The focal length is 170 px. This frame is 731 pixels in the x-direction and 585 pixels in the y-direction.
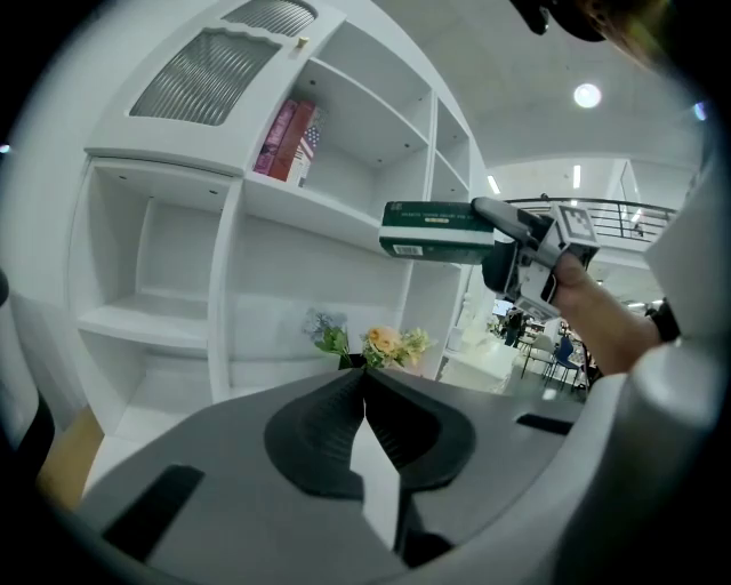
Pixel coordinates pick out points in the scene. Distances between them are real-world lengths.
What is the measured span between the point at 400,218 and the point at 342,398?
0.236 meters

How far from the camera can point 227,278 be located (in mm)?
278

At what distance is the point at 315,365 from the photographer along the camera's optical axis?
568mm

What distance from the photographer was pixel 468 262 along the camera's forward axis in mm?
241

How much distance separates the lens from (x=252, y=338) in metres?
0.455

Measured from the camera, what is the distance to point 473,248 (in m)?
0.199

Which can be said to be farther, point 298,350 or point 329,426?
point 298,350

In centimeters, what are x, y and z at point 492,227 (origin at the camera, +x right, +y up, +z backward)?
(16.7, 7.8, -18.7)

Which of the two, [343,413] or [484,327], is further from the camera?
[484,327]

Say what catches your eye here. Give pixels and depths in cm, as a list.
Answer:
- pack [439,233]: 21.6 cm
- flowers [382,341]: 37.6 cm

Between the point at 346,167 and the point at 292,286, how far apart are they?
1.452 feet

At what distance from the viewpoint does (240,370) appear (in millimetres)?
422

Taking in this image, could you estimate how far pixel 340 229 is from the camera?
42.4cm

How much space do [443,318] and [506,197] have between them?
5144 millimetres

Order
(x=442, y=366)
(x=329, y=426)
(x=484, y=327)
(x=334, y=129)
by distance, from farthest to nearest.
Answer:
(x=484, y=327), (x=442, y=366), (x=334, y=129), (x=329, y=426)

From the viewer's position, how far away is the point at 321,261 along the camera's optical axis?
1.800 ft

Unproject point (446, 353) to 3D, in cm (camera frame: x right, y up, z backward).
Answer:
(57.3, -46.2, -110.4)

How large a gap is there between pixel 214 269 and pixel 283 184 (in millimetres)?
164
